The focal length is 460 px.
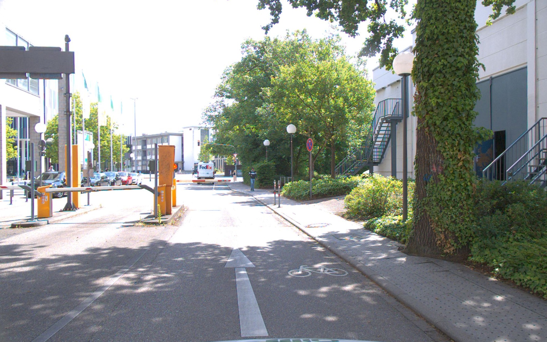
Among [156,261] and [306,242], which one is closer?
[156,261]

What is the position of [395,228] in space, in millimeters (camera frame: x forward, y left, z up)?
(9846, -2516, -1236)

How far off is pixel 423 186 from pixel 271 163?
103 ft

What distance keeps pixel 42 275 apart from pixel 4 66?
1175 cm

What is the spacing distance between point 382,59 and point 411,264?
8.02 metres

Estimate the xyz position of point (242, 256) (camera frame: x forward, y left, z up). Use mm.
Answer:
(8064, 625, -1465)

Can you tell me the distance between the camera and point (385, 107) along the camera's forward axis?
97.6 feet

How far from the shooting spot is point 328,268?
6977mm

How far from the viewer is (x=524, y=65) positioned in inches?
654

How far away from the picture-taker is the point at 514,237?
6.88 m

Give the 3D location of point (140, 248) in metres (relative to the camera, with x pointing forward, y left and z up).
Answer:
(8.79, 2.63, -1.45)

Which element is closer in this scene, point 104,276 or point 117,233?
point 104,276

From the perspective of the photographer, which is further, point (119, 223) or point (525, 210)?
point (119, 223)

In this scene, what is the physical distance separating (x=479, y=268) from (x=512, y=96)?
12.9 metres

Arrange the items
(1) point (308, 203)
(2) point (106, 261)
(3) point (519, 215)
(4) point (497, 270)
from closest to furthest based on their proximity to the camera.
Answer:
(4) point (497, 270)
(3) point (519, 215)
(2) point (106, 261)
(1) point (308, 203)

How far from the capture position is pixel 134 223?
42.5 ft

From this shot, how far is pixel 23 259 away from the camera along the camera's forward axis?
7679 millimetres

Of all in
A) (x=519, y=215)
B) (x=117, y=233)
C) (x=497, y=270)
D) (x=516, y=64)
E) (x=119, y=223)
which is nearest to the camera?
(x=497, y=270)

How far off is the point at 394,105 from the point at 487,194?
71.2ft

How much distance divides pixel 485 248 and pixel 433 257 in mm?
810

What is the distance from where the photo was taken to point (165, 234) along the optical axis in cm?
1070

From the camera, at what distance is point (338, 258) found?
26.1ft

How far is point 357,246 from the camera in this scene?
8844mm
